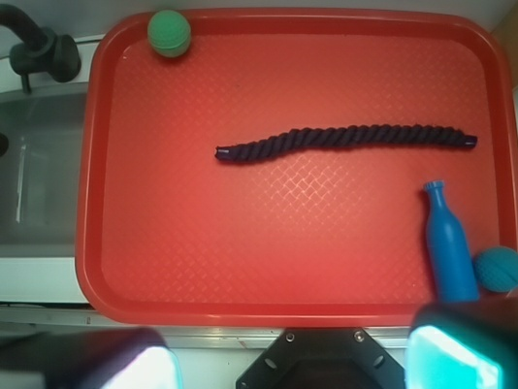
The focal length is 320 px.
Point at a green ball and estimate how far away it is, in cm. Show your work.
Pixel: (169, 34)
Endpoints: (147, 33), (190, 33)
Size in pixels = 190 - 147 = 43 px
Physical size ≈ 4.0 cm
Distance from the camera = focal length · physical size / size in pixels = 320 · 4.0 / 43 = 29.8 cm
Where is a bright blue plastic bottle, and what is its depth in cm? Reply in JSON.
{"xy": [449, 248], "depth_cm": 27.4}
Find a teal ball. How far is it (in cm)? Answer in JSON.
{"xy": [499, 269], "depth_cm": 27.1}
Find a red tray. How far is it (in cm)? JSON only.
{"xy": [291, 252], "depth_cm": 29.8}
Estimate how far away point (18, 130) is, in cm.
31.5
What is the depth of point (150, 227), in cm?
29.8
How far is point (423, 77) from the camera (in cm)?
30.8
